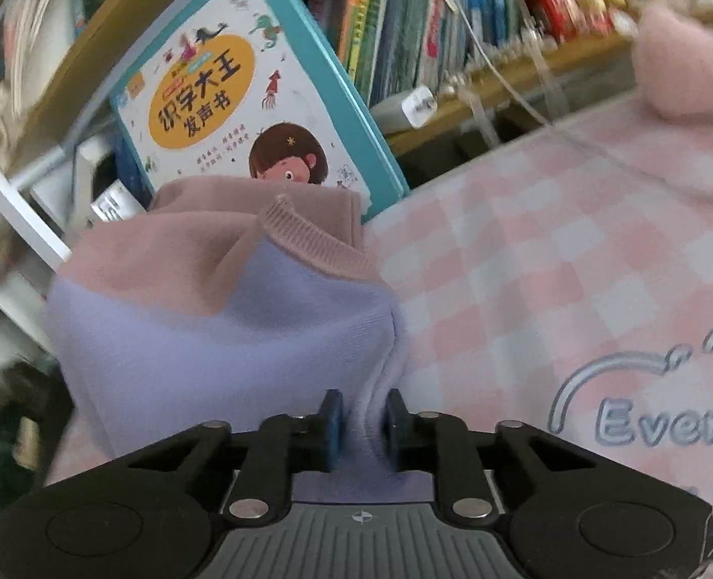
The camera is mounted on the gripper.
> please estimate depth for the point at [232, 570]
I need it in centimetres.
About 4.0 cm.
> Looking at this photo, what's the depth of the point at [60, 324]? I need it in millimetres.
About 167 mm.
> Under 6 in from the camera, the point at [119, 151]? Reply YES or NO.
NO.
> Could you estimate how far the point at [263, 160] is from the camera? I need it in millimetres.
About 313 mm.
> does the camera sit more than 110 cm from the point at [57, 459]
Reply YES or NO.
NO.
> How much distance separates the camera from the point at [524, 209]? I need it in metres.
About 0.210 m.
